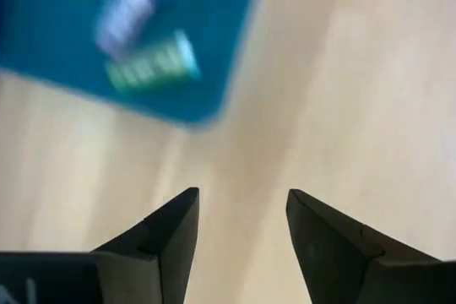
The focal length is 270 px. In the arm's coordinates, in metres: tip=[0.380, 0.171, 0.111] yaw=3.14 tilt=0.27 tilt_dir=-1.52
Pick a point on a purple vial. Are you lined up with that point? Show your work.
Purple vial: at (127, 13)
Where the gripper would land: (234, 168)
Gap right in the image ≈ -0.079 m
Gap up in the image ≈ 0.117 m
Image right, in the arm's axes = (cos(yaw), sin(yaw)) = (cos(3.14), sin(3.14)) = (-1.000, 0.002)
Image up, in the arm's axes = (-sin(yaw), cos(yaw)) = (-0.002, -1.000)
Move = gap right × image right + gap up × image up = -0.079 × (-1.000, 0.002) + 0.117 × (-0.002, -1.000) = (0.079, -0.117) m
Goal = tip + move = (0.380, 0.171) + (0.079, -0.117) = (0.459, 0.054) m
Length of the move = √(0.079² + (-0.117)²) = 0.141 m
Lined up (within 0.02 m)? 0.141 ≥ 0.02, so no
